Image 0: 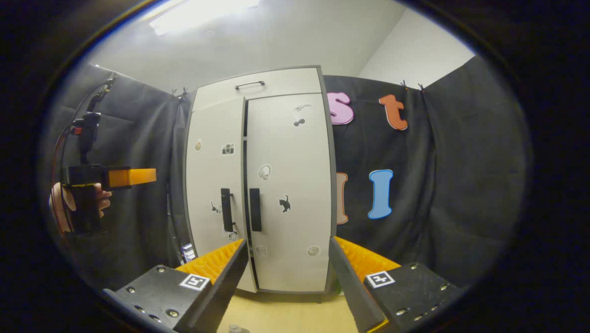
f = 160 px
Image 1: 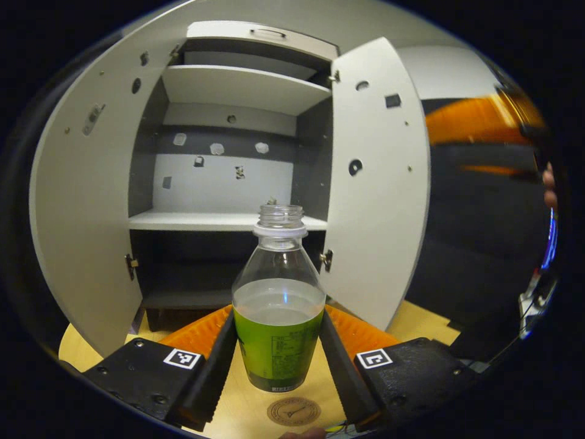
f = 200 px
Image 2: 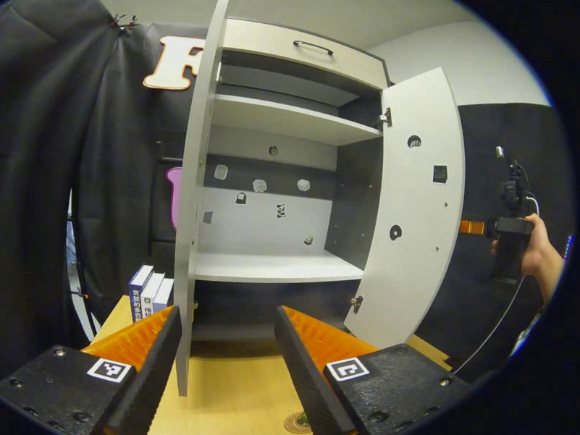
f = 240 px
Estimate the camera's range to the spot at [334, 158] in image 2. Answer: 84 cm or so.
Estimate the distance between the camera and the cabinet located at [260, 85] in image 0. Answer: Roughly 52 cm from the viewpoint.
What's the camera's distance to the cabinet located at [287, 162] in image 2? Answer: About 78 cm.
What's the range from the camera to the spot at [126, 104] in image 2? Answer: Its depth is about 56 cm.
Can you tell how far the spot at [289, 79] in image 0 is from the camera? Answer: About 52 cm.
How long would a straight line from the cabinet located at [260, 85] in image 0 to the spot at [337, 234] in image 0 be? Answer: About 92 cm.
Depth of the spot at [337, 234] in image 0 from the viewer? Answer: Somewhere near 82 cm.
